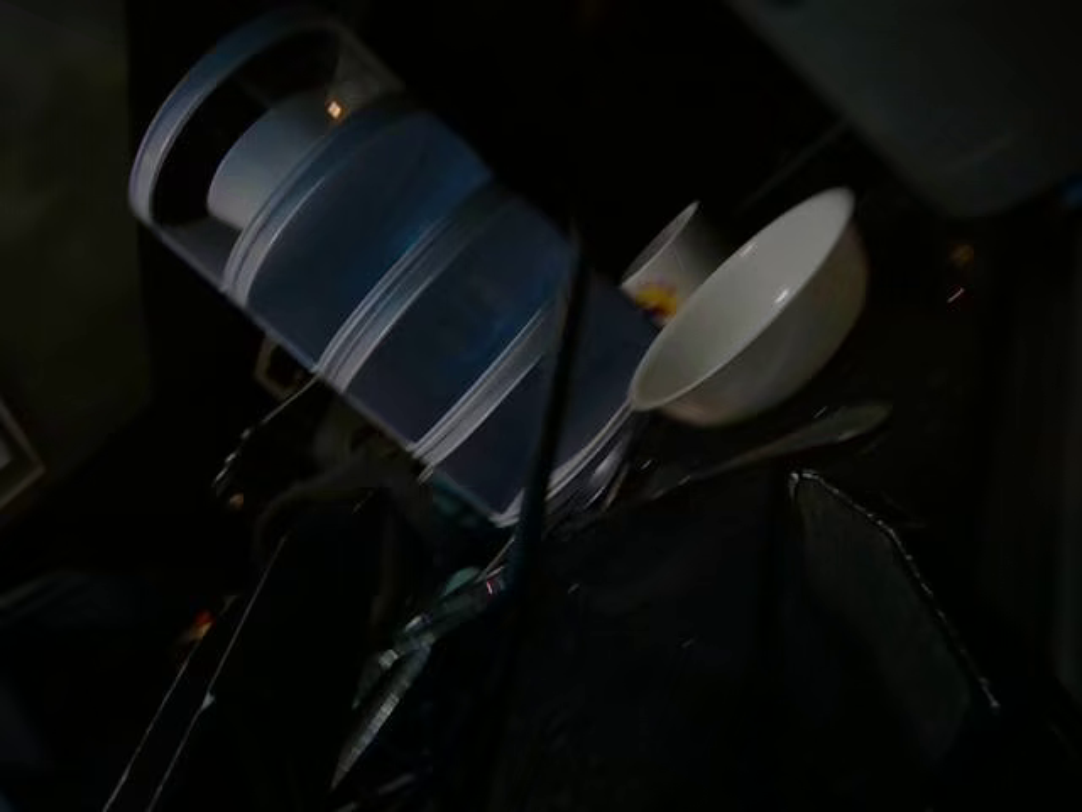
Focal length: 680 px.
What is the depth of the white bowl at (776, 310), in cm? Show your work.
Physical size ≈ 12.8 cm
Opposite edges: (672, 415), (855, 232)
Size in the image = √((855 − 672)² + (415 − 232)²) = 259 px
Distance from the camera = focal length × physical size / size in the image = 680 × 12.8 / 259 = 33.6 cm
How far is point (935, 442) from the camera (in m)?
0.25
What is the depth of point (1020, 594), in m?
0.20
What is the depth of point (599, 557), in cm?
40.3
